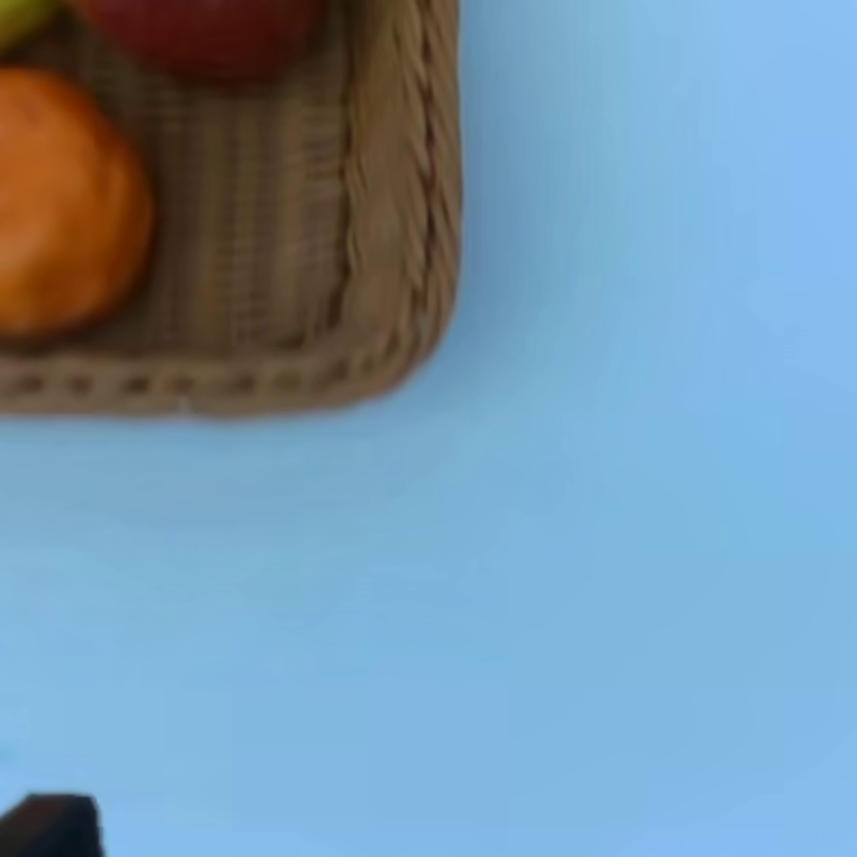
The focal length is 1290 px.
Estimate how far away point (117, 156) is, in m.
0.36
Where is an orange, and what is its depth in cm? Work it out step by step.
Position in the image: (3, 199)
Endpoints: (2, 69), (2, 336)
Size in the image = 336 - 69 = 267 px
Actual size ≈ 7.3 cm
Depth = focal length * actual size / size in the image = 1290 * 7.3 / 267 = 35.3 cm
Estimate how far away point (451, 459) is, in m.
0.41
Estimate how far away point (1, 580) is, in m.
0.40
